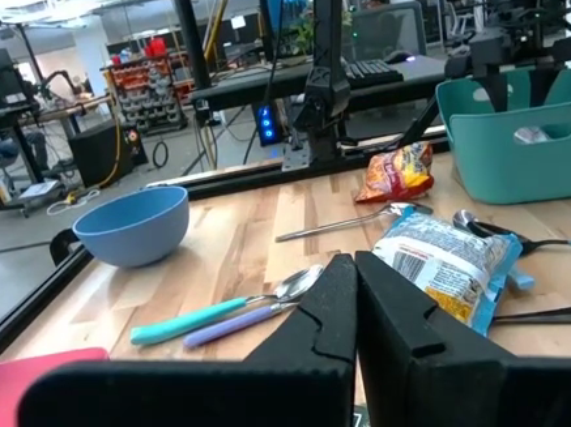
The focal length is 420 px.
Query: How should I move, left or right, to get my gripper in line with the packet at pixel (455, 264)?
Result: Right.
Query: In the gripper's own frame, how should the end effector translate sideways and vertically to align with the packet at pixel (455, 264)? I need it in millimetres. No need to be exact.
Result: 99 mm to the right and 105 mm down.
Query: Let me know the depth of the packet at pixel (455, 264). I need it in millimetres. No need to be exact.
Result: 325 mm.
